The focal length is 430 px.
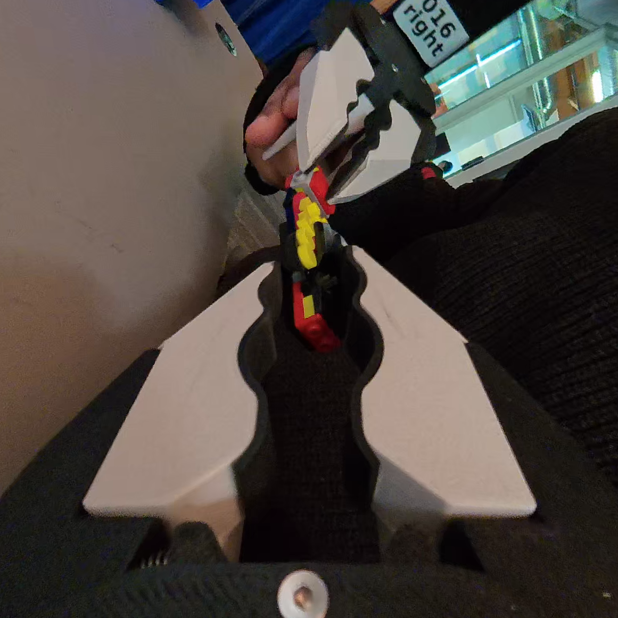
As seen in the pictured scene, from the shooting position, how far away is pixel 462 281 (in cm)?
23.7

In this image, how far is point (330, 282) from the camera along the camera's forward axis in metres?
0.134

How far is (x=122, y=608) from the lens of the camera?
49 mm

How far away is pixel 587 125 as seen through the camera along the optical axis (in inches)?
11.45

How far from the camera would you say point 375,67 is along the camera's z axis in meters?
0.227

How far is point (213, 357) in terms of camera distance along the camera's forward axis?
9.2 cm

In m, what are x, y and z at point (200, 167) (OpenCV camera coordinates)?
(-0.074, -0.097, 0.293)

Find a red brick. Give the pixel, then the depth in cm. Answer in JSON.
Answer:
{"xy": [316, 329], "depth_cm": 12.7}

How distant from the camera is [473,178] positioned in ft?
9.804

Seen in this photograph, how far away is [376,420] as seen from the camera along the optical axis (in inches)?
3.06

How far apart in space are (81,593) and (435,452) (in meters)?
0.054

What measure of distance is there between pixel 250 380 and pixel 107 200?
14.4 cm

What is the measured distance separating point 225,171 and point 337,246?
0.714 ft

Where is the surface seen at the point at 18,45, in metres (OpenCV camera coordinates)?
(-0.127, -0.115, 0.187)

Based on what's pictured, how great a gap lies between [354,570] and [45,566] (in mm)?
41
